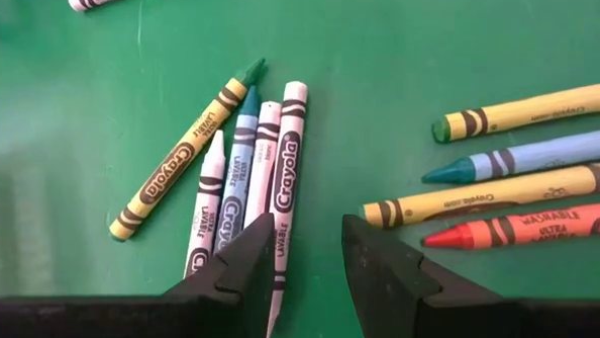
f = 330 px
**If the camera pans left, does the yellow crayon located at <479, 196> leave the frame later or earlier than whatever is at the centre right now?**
Earlier.

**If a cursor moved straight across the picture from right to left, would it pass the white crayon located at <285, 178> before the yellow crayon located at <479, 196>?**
No.

